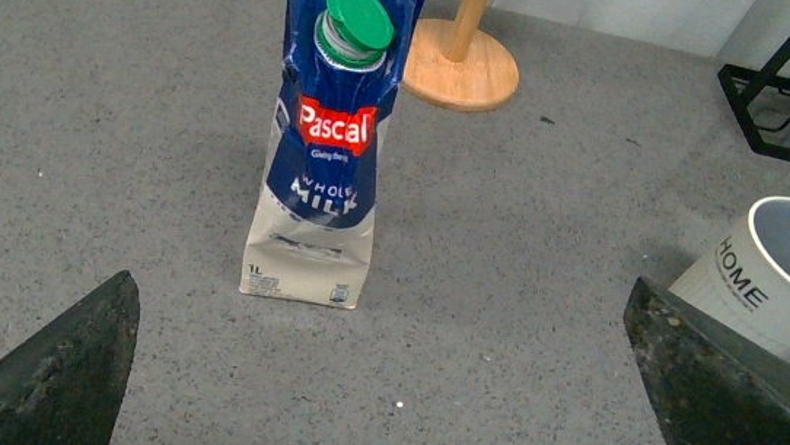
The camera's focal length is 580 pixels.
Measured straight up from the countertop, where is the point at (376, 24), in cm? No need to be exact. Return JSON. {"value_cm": 19}
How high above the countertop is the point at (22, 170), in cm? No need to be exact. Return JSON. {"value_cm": 0}
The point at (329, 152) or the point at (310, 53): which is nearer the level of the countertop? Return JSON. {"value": "point at (329, 152)"}
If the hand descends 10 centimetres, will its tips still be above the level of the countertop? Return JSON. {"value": true}
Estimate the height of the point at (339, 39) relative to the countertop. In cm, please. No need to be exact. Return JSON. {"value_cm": 19}
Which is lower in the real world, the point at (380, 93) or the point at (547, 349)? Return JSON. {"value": "point at (547, 349)"}
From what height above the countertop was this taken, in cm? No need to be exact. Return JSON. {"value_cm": 31}
